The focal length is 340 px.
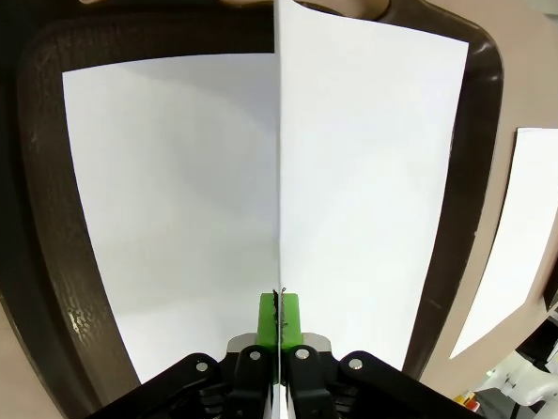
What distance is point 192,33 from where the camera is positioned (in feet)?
0.406

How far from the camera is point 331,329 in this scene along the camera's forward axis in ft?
0.736

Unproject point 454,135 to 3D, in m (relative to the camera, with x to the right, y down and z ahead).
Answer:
(0.120, -0.050, 0.208)

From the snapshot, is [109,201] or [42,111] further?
[109,201]

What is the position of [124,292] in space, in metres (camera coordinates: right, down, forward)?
(-0.076, 0.041, 0.153)

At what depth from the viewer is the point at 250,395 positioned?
3.15 inches

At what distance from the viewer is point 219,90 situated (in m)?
0.138

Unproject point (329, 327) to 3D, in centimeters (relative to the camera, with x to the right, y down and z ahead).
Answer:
(3.5, 8.1, 22.2)

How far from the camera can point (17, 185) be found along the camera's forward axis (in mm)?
113

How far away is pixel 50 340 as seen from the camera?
0.446 feet

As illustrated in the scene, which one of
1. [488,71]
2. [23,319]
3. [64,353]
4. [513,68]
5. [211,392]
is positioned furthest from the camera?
[513,68]

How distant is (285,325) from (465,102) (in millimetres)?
184

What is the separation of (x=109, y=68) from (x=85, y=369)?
0.534 feet

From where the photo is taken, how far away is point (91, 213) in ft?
0.437

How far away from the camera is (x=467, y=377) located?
0.464m

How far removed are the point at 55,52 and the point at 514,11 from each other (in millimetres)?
330

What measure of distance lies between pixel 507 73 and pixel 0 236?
355 millimetres

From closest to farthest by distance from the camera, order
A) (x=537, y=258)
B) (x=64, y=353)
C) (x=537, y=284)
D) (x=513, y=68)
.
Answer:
(x=64, y=353) → (x=513, y=68) → (x=537, y=258) → (x=537, y=284)

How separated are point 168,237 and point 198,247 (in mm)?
16

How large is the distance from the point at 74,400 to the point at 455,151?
0.953 ft

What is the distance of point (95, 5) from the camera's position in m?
0.101

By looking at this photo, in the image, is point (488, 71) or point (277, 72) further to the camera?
point (488, 71)

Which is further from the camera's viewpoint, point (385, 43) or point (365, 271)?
point (365, 271)
